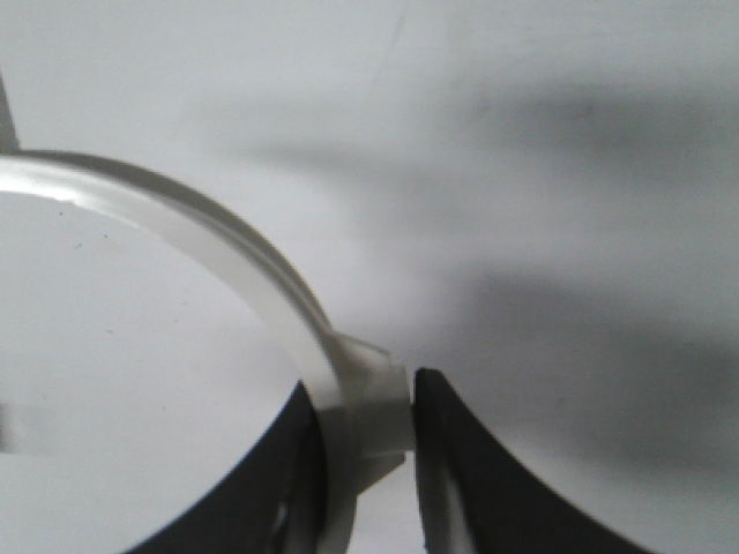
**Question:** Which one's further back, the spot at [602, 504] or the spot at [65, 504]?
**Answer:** The spot at [65, 504].

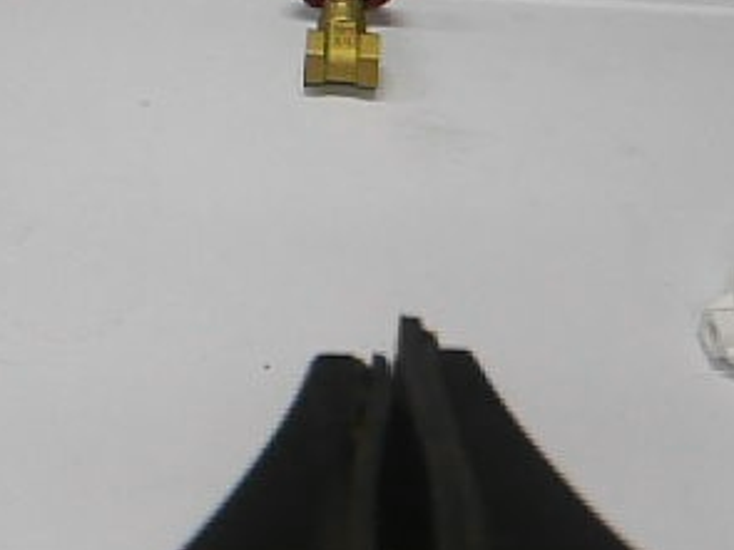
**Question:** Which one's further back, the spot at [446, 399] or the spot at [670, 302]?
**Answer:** The spot at [670, 302].

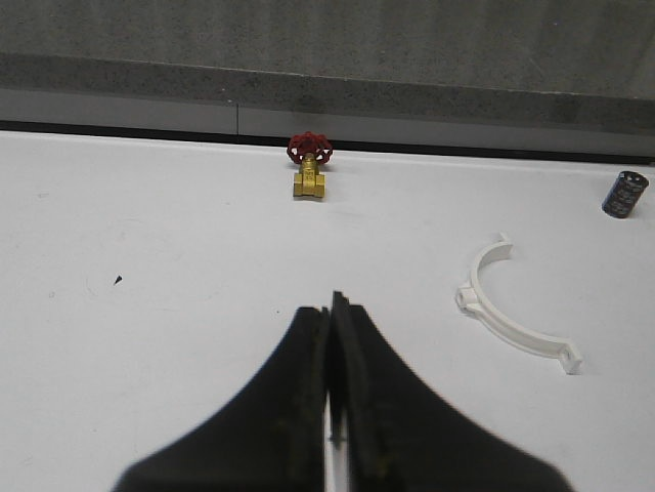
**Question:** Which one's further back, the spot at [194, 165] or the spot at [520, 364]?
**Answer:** The spot at [194, 165].

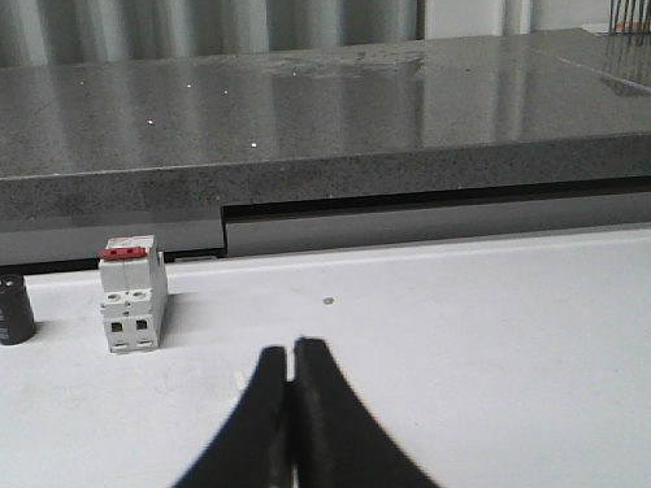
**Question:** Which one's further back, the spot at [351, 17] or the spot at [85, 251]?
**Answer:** The spot at [351, 17].

